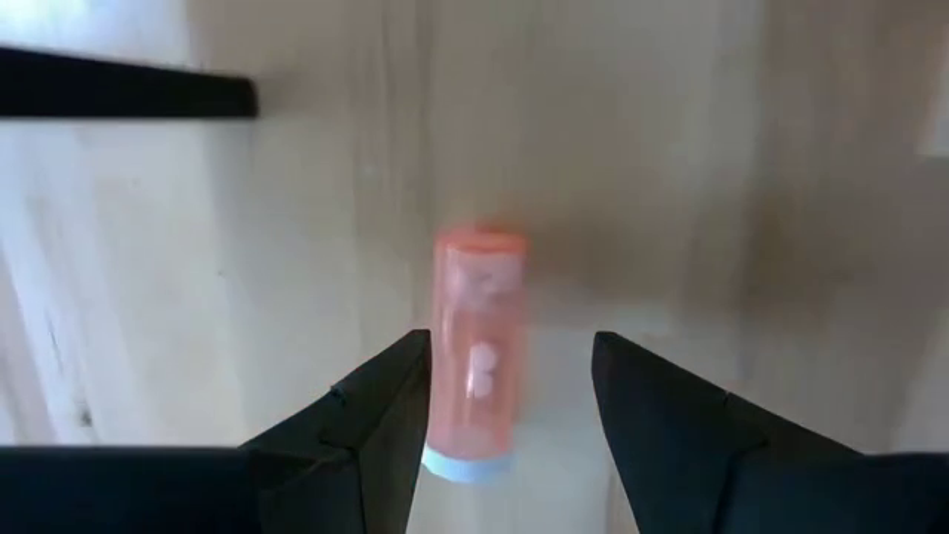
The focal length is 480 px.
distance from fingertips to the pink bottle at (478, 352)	20 mm
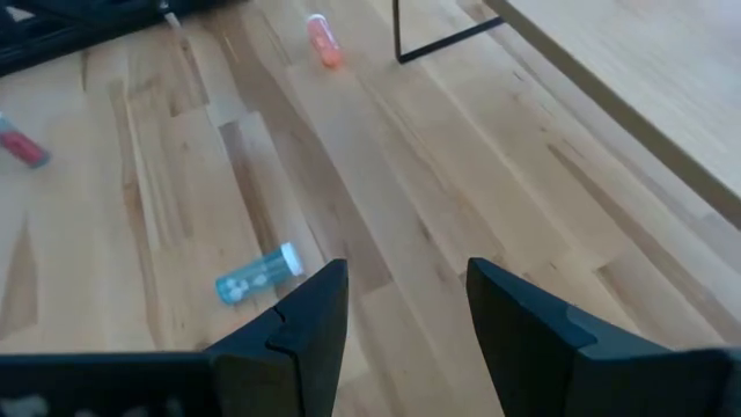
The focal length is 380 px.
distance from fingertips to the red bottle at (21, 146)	440 mm
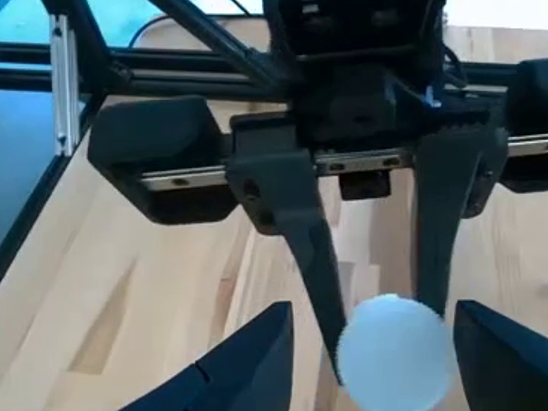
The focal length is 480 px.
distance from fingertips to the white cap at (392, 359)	27 mm
